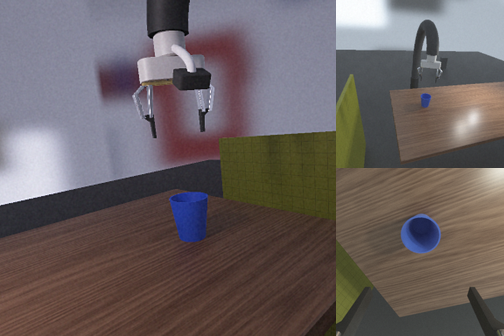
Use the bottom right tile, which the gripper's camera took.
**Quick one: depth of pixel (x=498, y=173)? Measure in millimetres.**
I'd say 224 millimetres.

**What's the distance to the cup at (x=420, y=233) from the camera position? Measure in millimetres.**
It's about 292 millimetres away.

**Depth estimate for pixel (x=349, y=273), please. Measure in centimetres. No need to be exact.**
Approximately 64 centimetres.

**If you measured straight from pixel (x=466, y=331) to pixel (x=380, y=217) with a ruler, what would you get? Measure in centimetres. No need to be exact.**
About 231 centimetres, straight-line.

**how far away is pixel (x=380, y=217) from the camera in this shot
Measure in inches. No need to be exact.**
11 inches.

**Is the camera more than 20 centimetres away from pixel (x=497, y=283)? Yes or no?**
yes

